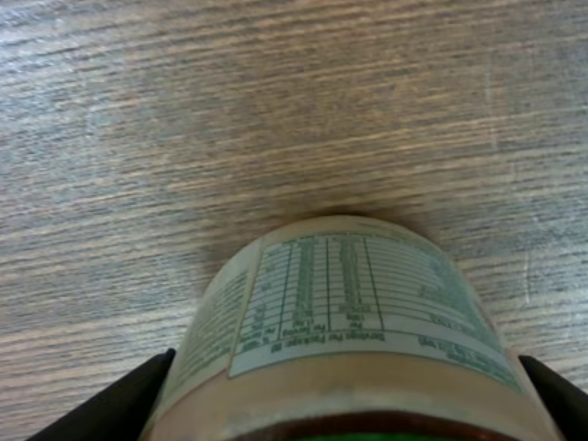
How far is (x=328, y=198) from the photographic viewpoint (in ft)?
0.332

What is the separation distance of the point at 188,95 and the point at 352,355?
6.3cm

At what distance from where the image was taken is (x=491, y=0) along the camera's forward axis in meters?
0.084

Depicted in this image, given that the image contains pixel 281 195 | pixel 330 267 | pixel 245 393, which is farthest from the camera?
pixel 281 195

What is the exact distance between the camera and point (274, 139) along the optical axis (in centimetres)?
9.7

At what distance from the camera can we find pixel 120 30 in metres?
0.091

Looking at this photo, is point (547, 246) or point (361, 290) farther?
point (547, 246)

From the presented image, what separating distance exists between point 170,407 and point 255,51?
6.5cm

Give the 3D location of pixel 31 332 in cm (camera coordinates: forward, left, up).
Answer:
(11.9, 6.3, -2.7)

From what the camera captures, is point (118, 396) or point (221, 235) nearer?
point (118, 396)

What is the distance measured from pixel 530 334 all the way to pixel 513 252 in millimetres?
25

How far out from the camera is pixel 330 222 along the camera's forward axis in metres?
0.099

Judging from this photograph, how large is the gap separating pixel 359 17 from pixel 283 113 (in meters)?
0.024

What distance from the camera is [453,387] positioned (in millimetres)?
56

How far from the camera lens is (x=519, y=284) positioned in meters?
0.106

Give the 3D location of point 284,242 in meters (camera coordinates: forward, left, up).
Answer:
(0.095, 0.001, -0.004)

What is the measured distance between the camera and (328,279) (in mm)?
76

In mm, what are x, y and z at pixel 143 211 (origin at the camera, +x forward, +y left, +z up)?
(105, 33, 2)

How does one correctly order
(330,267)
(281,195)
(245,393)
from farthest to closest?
(281,195) → (330,267) → (245,393)

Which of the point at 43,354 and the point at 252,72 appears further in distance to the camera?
the point at 43,354

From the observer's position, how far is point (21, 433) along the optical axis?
13.2 centimetres

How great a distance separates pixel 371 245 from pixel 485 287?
3.9 centimetres

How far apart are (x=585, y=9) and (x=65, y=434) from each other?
0.374 feet
